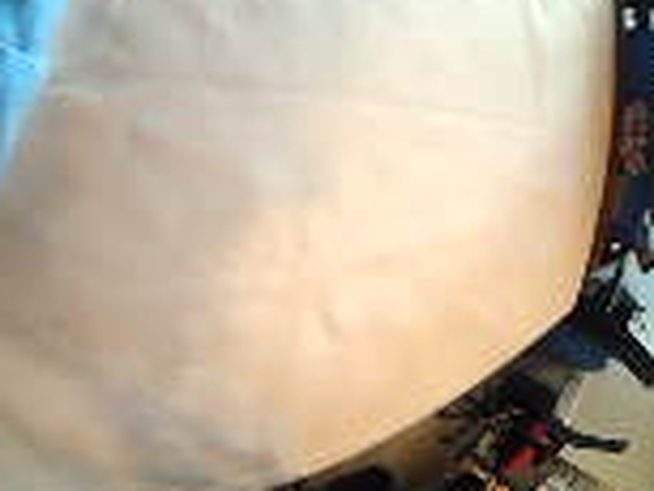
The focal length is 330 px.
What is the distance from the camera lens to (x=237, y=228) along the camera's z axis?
0.571 ft

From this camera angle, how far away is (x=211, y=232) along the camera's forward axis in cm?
16.8

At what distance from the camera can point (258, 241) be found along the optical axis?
182 millimetres

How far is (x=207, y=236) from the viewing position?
168 mm

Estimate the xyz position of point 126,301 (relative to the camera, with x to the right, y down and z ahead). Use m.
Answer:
(-0.105, 0.033, 0.162)

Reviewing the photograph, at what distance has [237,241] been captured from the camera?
17.7 centimetres

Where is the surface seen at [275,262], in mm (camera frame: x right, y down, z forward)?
(-29, 10, 192)

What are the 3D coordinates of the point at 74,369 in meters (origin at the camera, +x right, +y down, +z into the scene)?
(-0.145, 0.080, 0.164)

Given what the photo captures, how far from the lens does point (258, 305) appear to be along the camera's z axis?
199 millimetres

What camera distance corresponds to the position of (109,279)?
15.4cm

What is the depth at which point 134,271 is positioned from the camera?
6.23 inches

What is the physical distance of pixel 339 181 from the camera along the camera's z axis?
0.620 feet
